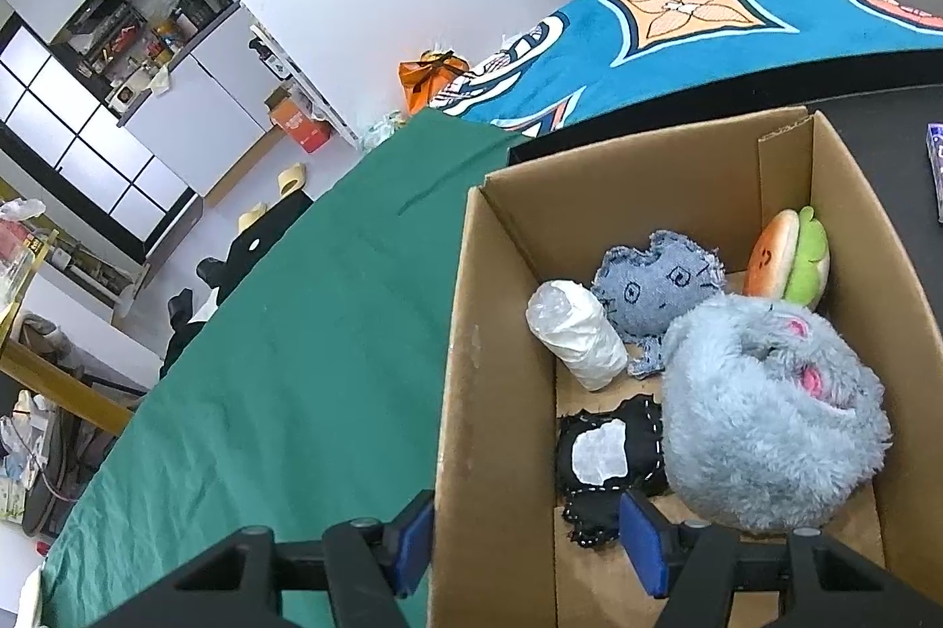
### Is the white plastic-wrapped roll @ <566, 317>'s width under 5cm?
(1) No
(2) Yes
2

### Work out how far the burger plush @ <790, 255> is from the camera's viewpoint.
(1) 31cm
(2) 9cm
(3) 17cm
3

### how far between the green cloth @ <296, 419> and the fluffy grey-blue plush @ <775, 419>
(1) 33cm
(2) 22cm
1

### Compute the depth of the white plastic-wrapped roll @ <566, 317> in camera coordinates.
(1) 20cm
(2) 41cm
1

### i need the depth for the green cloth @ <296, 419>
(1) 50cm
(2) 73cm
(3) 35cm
3

